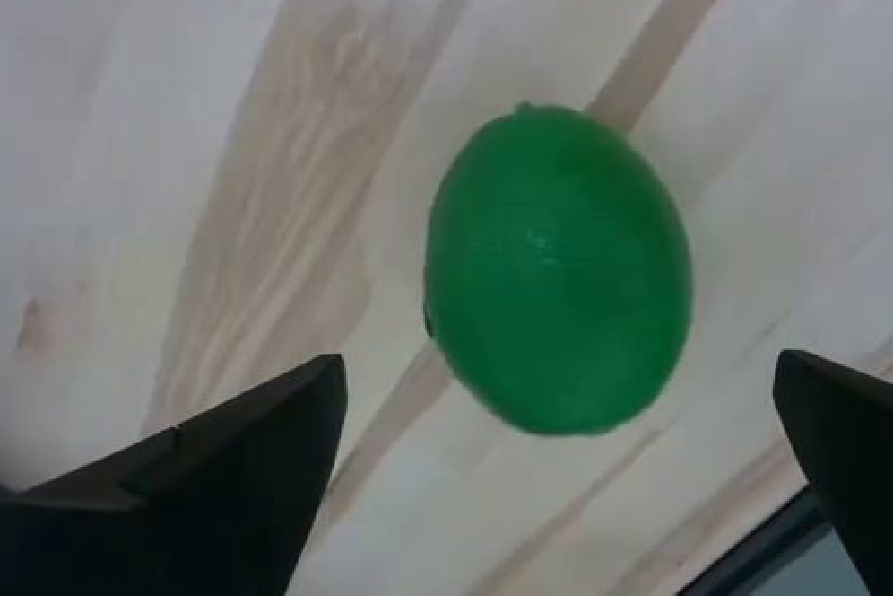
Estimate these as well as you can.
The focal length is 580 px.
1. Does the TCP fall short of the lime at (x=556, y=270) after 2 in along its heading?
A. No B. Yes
A. No
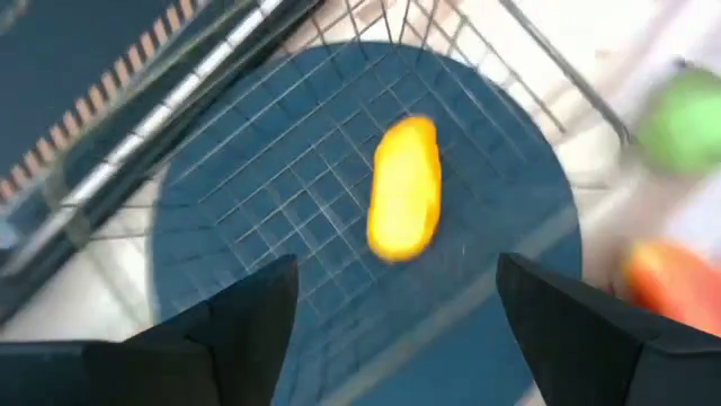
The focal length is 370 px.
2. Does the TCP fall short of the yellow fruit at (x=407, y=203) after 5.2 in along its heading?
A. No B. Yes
B. Yes
